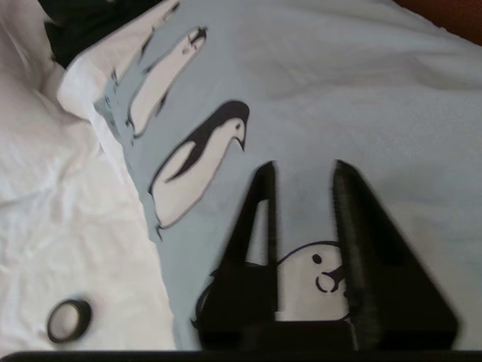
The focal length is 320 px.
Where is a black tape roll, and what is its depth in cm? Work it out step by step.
Location: (81, 305)
Edge pixels: (47, 321), (90, 321)
Span in the image = 90 - 47 = 43 px
Real span ≈ 5.9 cm
Depth = focal length · real span / span in the image = 320 · 5.9 / 43 = 43.9 cm
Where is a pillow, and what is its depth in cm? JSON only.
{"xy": [28, 145], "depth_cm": 57.8}
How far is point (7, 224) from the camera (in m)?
0.567
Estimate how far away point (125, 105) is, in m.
0.348
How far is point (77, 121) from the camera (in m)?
0.646
